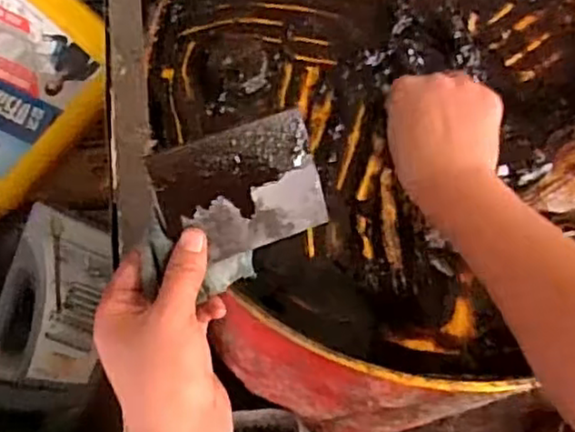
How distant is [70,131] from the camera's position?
697 mm

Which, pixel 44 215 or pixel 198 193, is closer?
pixel 198 193

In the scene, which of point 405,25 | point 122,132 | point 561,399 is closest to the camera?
point 561,399

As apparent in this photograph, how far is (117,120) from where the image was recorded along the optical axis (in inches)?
19.18

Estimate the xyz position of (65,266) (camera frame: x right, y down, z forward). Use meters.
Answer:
(-0.224, 0.050, 0.673)

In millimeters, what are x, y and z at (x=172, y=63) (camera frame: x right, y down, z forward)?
(-113, -149, 650)

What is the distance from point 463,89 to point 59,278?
426mm

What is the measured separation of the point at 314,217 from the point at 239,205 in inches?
1.95

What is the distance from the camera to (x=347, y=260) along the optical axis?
600 mm

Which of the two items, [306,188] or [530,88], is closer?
[306,188]

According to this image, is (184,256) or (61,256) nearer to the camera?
(184,256)

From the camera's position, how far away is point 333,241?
605 mm

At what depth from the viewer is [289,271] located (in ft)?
1.950

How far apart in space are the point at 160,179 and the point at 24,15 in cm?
39.2

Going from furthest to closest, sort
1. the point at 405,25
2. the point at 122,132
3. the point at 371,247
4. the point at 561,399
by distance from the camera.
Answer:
the point at 405,25, the point at 371,247, the point at 122,132, the point at 561,399

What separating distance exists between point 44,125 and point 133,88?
0.231 m

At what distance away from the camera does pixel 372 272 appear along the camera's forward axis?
59.8 cm

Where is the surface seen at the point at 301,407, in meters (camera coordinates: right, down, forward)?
(0.018, 0.273, 0.986)

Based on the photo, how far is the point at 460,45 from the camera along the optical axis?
661mm

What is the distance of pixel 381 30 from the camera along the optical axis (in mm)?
665

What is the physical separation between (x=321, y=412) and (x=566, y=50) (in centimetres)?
55.1

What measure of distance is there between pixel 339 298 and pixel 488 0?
1.125 ft

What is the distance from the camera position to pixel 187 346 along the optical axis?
0.349 metres
